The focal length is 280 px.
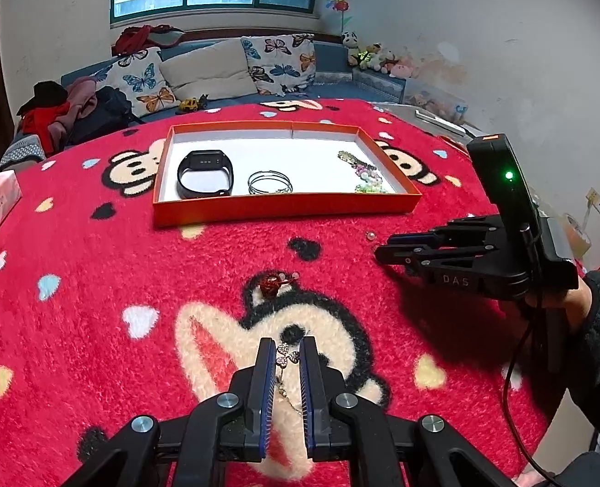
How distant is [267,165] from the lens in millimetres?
356

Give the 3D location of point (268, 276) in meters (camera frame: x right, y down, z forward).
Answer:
(-0.025, 0.026, 0.223)

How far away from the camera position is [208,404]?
0.072 metres

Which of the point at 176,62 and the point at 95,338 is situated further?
the point at 176,62

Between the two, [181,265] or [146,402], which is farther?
[181,265]

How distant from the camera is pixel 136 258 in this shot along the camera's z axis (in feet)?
0.736

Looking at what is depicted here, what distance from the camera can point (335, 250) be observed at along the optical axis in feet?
0.884

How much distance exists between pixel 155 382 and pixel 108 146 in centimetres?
40.5

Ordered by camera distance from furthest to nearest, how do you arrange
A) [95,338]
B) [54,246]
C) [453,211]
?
[453,211]
[54,246]
[95,338]

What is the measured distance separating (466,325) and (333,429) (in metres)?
0.215

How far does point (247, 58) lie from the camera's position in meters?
1.598

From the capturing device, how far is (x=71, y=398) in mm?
127

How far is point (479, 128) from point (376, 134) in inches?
69.36

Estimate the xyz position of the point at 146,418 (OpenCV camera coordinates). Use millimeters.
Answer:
(-45, 50, 61)

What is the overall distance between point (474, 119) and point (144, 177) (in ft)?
7.079

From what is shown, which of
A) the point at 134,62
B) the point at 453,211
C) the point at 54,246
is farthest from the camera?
the point at 134,62

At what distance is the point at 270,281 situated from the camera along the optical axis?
0.704ft

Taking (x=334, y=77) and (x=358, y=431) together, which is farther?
(x=334, y=77)

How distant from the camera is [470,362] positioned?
19.6 cm

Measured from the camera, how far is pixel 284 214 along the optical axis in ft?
0.943

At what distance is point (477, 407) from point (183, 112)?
1648mm

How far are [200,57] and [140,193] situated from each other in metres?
1.658

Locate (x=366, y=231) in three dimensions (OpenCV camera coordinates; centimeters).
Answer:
(7.1, -1.3, 29.8)
